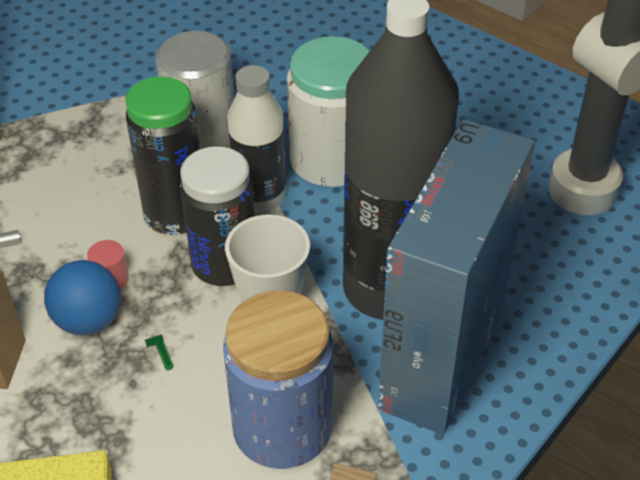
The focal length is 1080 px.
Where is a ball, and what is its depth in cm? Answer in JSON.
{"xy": [82, 297], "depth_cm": 92.6}
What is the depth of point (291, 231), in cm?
95.3
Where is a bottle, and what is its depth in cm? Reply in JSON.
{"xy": [259, 136], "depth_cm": 100.0}
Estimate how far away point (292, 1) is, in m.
1.315
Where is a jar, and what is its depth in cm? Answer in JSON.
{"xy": [320, 107], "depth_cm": 101.6}
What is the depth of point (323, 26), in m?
1.281
